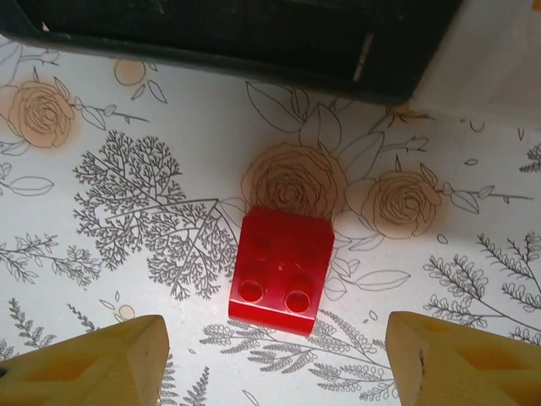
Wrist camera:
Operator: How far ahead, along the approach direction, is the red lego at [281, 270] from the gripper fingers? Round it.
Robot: That'd be 2 cm.
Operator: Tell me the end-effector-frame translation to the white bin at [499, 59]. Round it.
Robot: Move the gripper 5 cm right, 7 cm up and 1 cm forward.
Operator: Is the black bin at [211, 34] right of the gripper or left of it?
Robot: Left, no doubt.
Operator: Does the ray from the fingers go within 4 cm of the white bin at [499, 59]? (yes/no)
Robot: no
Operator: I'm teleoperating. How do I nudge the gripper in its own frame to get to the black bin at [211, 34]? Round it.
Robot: The TCP reaches the black bin at [211, 34] after a tool-frame translation of 2 cm left, 8 cm up and 2 cm forward.
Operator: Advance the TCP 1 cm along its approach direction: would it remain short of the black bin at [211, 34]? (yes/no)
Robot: yes
